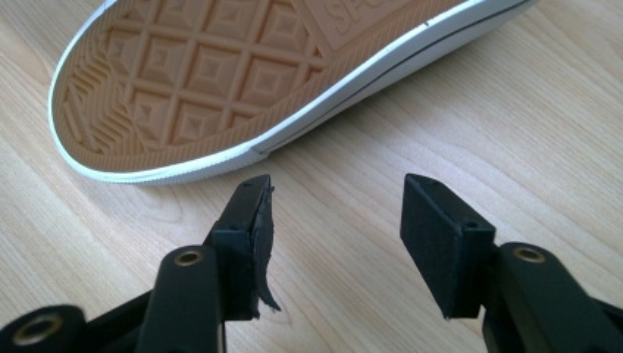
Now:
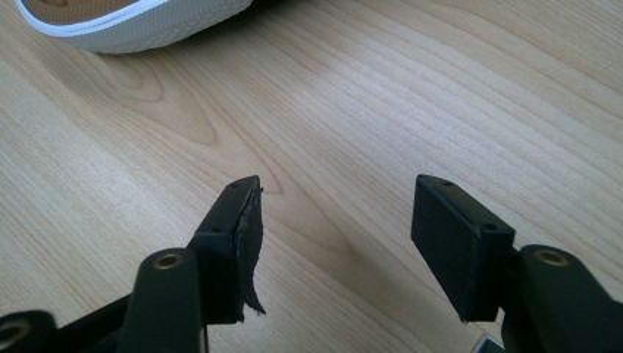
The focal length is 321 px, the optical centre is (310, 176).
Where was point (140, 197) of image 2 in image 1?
hidden
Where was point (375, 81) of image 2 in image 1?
[380, 216]
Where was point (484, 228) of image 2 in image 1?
on the gripper
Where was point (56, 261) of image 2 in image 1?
out of view
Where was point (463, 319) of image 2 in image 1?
on the gripper
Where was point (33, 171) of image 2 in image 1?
[56, 286]
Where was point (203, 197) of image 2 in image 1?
hidden
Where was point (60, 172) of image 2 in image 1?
[82, 289]
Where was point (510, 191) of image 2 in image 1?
hidden
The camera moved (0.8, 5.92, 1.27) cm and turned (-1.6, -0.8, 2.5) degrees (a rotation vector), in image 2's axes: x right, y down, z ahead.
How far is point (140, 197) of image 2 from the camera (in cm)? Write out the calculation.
Same point in image 1: hidden, so can't triangulate
Depth ≈ 14.5 cm
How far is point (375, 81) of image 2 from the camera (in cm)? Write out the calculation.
Same point in image 1: (380, 216)
Lens distortion: small
With the camera's turn undone = (380, 216) rotated by (1.6, 0.8, -2.5) degrees = (386, 204)
Disparity in y = 204 − 81 = 123 px
Pixels from centre = 204 − 176 = 28 px
Depth = (focal length × move down − pixels from centre × move ahead) / disparity = (321 × 5.92 − 28 × 1.27) / 123 = (1900.32 − 35.56) / 123 = 1864.76 / 123 = 15.2 cm
